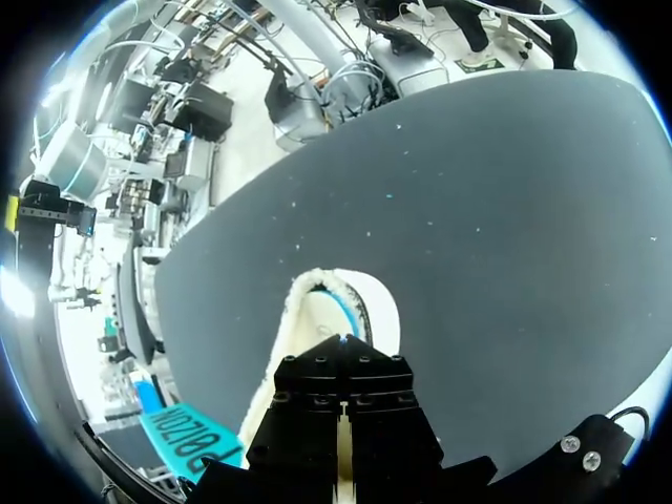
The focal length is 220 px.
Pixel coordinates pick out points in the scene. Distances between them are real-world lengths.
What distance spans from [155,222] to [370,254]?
332.5 cm

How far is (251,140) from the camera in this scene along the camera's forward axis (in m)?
1.42

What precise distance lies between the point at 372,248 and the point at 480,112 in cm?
15.7

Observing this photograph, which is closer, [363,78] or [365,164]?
[365,164]

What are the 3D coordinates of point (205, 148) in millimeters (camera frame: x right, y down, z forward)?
(-1239, -997, 1554)

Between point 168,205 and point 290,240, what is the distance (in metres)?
2.27

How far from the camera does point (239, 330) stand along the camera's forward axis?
0.25m

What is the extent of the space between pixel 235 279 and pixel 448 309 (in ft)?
0.79

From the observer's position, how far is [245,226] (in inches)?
9.94

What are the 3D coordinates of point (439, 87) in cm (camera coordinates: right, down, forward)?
(9.3, -16.2, 14.9)

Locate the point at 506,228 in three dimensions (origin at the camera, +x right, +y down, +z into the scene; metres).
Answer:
(0.119, -0.022, 0.128)

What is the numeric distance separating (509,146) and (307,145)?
0.20 metres

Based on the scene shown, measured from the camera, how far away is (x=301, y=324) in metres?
0.14

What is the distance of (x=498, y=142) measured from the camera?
0.420 feet

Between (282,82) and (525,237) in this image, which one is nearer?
(525,237)

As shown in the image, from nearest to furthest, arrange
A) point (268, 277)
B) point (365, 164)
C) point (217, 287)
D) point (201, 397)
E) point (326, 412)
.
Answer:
point (326, 412)
point (365, 164)
point (268, 277)
point (217, 287)
point (201, 397)

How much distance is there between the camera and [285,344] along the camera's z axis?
137mm

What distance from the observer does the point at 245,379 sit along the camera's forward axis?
25.0 cm

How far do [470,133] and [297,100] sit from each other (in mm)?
952

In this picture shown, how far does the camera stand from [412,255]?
0.16m

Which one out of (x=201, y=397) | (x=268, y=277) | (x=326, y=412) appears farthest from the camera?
(x=201, y=397)

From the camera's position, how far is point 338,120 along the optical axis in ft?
2.74

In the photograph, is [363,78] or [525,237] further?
[363,78]
